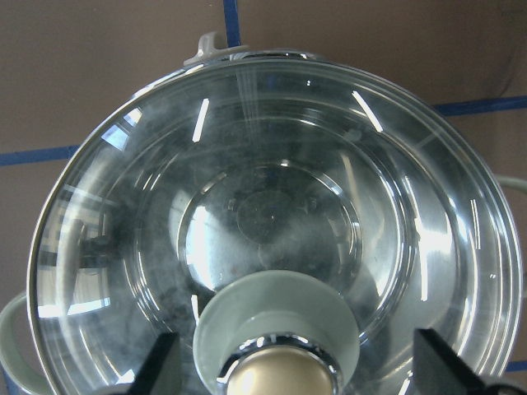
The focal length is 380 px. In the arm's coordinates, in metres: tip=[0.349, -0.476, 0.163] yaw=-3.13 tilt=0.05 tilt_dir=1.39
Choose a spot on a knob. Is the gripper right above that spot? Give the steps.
Knob: at (276, 325)
Where the gripper would land: (294, 337)
Gap right in the image ~ -0.008 m
Gap up in the image ~ 0.019 m
Image right, in the arm's axes = (cos(yaw), sin(yaw)) = (cos(-3.13), sin(-3.13)) = (-1.000, -0.012)
Image up, in the arm's axes = (-sin(yaw), cos(yaw)) = (0.012, -1.000)
Move = gap right * image right + gap up * image up = -0.008 * (-1.000, -0.012) + 0.019 * (0.012, -1.000) = (0.008, -0.019) m
New position = tip + move = (0.349, -0.476) + (0.008, -0.019) = (0.357, -0.495) m
Length of the move = sqrt(0.008**2 + (-0.019)**2) = 0.021 m
Lined up (within 0.02 m)? 0.021 >= 0.02, so no
